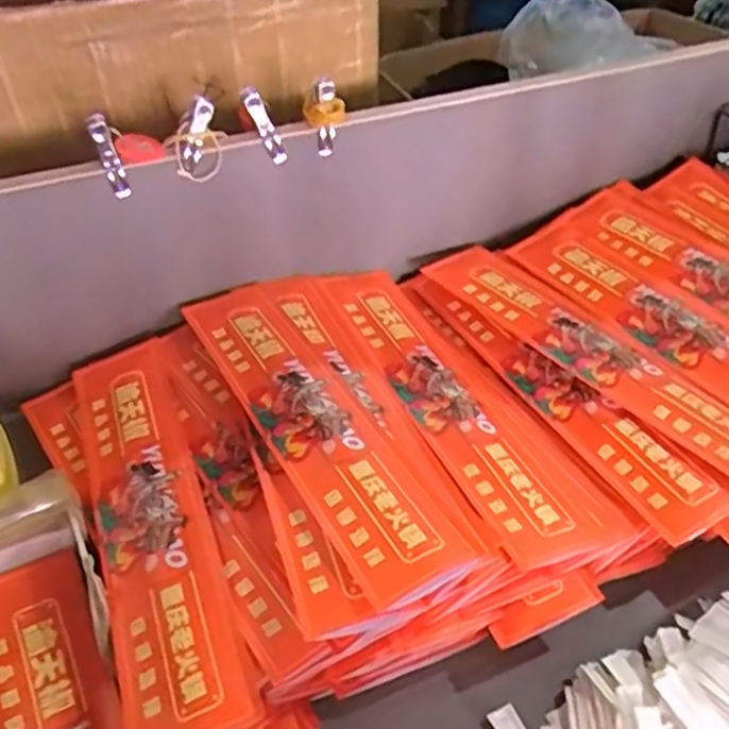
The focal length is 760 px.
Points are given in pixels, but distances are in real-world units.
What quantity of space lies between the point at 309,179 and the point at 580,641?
408 millimetres

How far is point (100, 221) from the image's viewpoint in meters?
0.594

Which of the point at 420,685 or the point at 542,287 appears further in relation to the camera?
the point at 542,287

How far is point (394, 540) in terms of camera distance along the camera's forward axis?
0.437 metres

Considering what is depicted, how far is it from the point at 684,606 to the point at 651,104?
18.74 inches

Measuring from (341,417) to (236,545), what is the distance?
111 mm

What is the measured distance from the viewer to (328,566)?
0.442m

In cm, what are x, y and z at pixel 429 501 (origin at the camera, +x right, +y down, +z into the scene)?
(4.0, 8.4, 46.4)

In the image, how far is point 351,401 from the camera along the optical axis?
21.34 inches

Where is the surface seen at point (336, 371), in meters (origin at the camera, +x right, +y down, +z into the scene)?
(-0.021, 0.005, 0.572)

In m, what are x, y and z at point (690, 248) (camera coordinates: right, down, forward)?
(0.291, -0.104, 0.676)

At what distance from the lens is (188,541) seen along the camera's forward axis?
495 mm

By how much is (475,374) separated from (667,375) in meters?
0.148

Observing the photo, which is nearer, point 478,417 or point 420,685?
point 420,685

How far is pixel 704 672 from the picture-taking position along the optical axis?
437 mm

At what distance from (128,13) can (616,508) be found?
51.3 cm

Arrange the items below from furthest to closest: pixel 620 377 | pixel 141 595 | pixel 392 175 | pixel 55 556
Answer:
pixel 392 175, pixel 620 377, pixel 55 556, pixel 141 595

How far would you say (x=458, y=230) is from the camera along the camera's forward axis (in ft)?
2.439

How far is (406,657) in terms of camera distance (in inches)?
17.78

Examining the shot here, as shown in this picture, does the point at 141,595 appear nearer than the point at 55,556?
Yes

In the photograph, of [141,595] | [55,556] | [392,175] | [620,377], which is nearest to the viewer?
[141,595]

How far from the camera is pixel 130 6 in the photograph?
0.575m

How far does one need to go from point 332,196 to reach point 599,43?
0.465m
